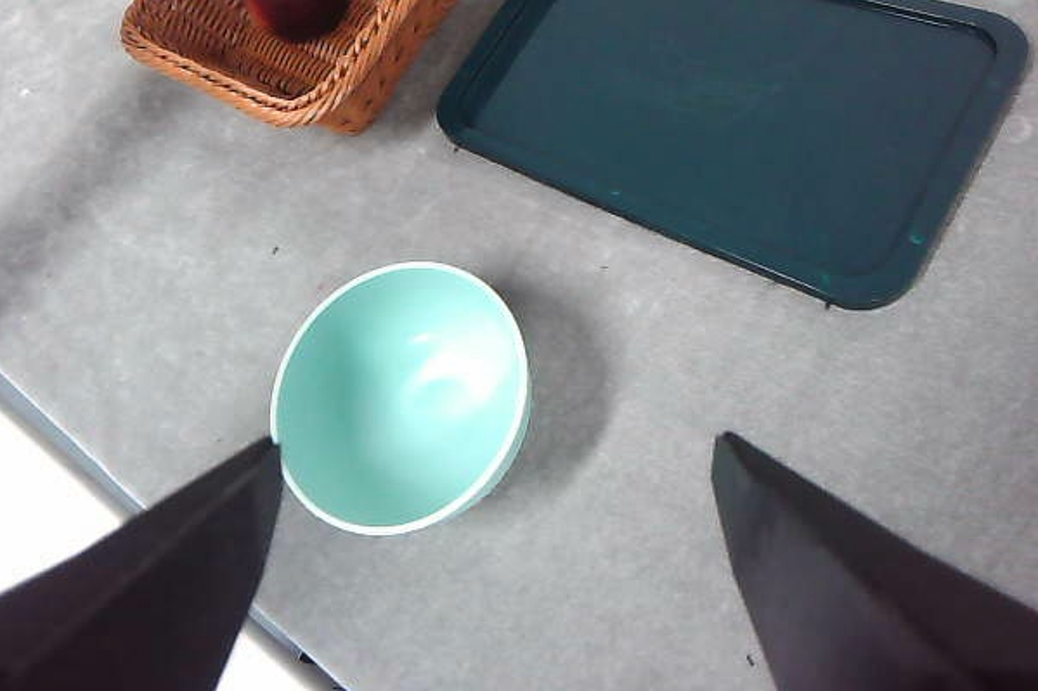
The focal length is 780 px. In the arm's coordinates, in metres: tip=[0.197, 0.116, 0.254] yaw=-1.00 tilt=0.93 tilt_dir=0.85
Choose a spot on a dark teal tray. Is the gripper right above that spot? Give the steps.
Dark teal tray: pixel (789, 120)
Where the gripper would land: (696, 611)
Error right in the picture ≈ 0.072 m
Error up in the picture ≈ 0.219 m
Picture right, in the arm's axes = (cos(yaw), sin(yaw)) = (cos(-1.00), sin(-1.00)) = (0.540, -0.841)
Picture up, in the arm's axes = (-sin(yaw), cos(yaw)) = (0.841, 0.540)
Move = error right · picture right + error up · picture up = 0.072 · (0.540, -0.841) + 0.219 · (0.841, 0.540) = (0.223, 0.058) m
New position = tip + move = (0.197, 0.116) + (0.223, 0.058) = (0.420, 0.174) m
Length of the move = √(0.223² + 0.058²) = 0.230 m
Lined up (within 0.02 m)? 0.230 ≥ 0.02, so no
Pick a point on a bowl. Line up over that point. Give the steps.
Bowl: pixel (401, 395)
Where the gripper would land: (696, 611)
Error right in the picture ≈ -0.132 m
Error up in the picture ≈ 0.101 m
Picture right, in the arm's axes = (cos(yaw), sin(yaw)) = (cos(-1.00), sin(-1.00)) = (0.540, -0.841)
Picture up, in the arm's axes = (-sin(yaw), cos(yaw)) = (0.841, 0.540)
Move = error right · picture right + error up · picture up = -0.132 · (0.540, -0.841) + 0.101 · (0.841, 0.540) = (0.014, 0.166) m
New position = tip + move = (0.197, 0.116) + (0.014, 0.166) = (0.211, 0.282) m
Length of the move = √(0.014² + 0.166²) = 0.167 m
Lined up to begin with (within 0.02 m)? 0.167 ≥ 0.02, so no
